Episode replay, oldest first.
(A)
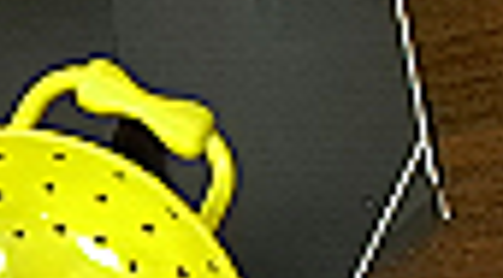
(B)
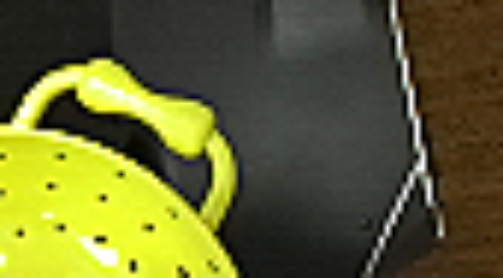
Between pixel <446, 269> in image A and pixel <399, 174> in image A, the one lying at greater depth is pixel <446, 269> in image A.
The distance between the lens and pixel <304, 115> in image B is 41.5 cm.
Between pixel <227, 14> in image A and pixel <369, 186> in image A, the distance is 17.2 cm.
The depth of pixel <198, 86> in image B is 43.3 cm.
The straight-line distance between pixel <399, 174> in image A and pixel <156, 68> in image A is 20.4 cm.
